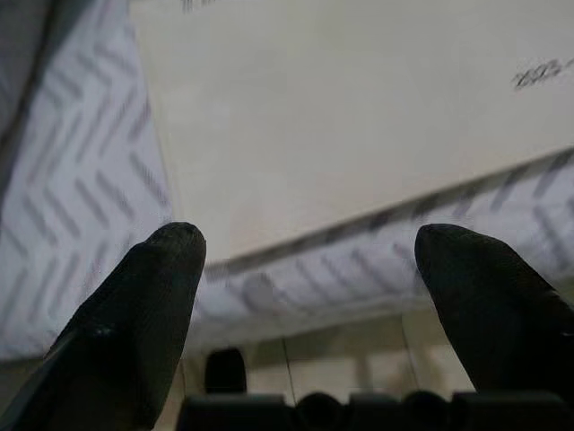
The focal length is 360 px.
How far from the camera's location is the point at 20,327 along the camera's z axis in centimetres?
16.6

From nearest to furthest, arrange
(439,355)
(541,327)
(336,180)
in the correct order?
(541,327) → (336,180) → (439,355)

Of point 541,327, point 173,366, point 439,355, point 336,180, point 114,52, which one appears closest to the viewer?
point 541,327

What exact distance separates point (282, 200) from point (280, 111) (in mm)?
36

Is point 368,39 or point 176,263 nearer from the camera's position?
point 176,263

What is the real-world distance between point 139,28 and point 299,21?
3.08 inches

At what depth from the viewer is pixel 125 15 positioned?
0.174m

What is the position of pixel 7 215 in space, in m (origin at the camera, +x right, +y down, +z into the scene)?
(-0.133, 0.002, 0.171)

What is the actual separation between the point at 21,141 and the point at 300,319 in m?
0.160

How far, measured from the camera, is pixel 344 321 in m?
0.148

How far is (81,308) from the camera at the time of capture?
6.4cm

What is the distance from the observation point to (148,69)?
0.164 meters

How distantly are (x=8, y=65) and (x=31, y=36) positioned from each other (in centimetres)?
1.9

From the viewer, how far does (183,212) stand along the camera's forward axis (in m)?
0.149

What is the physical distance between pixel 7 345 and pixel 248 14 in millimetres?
187

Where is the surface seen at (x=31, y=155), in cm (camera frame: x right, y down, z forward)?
(-12.4, -2.7, 17.4)

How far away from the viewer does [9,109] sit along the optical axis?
18.0 cm

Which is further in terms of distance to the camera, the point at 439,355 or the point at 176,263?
the point at 439,355

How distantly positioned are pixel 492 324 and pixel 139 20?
18.7 centimetres

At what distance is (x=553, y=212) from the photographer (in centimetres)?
12.3

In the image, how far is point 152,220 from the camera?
15.3 cm

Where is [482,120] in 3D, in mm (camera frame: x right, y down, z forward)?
(67, -31, 124)
